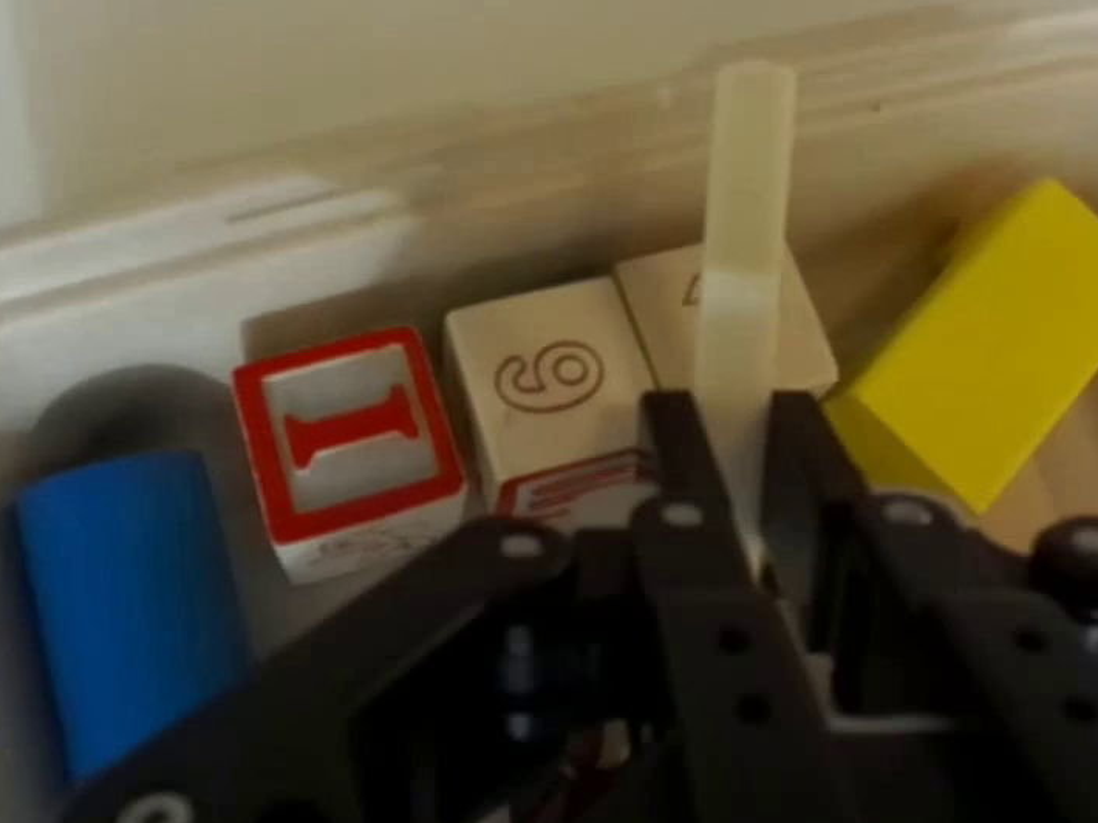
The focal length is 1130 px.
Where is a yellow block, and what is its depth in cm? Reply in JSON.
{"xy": [945, 415], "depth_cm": 18.9}
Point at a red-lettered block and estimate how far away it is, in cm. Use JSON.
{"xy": [354, 461], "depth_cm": 17.8}
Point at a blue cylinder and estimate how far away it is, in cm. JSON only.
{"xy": [141, 627], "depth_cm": 16.3}
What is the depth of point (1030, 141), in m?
0.203
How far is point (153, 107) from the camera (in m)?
0.218
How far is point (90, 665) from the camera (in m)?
0.161
